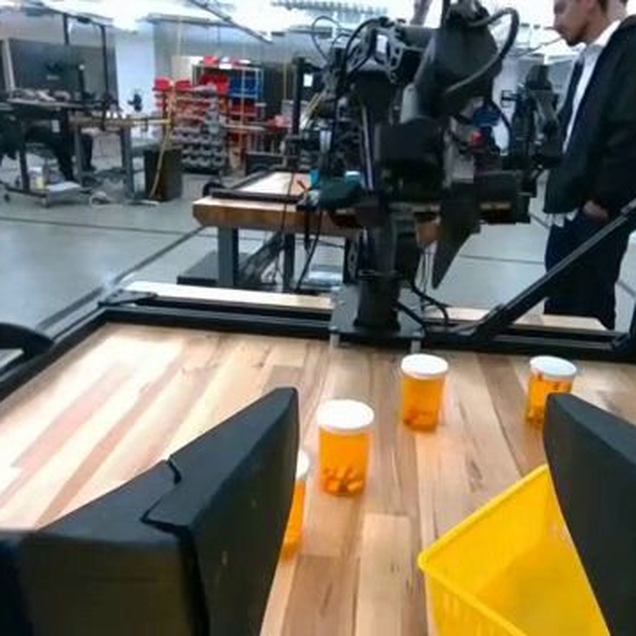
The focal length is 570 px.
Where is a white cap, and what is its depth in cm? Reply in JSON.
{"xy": [345, 416], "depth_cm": 45.0}
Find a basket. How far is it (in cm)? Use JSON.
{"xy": [502, 566], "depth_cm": 39.0}
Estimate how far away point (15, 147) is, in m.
4.546
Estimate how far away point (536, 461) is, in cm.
52.8
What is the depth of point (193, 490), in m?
0.066
